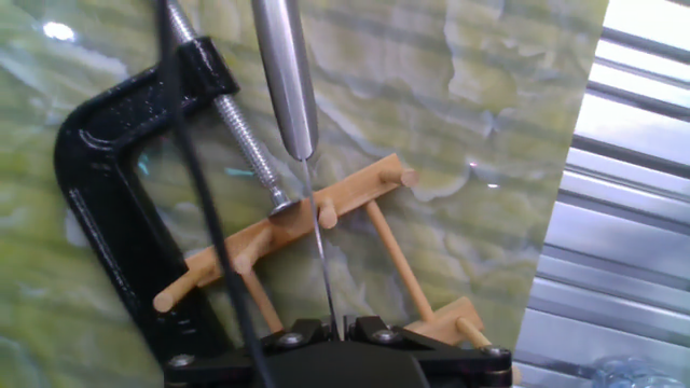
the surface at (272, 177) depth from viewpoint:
331 millimetres
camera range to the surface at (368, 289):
351 millimetres
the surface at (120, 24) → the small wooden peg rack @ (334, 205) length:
192 millimetres
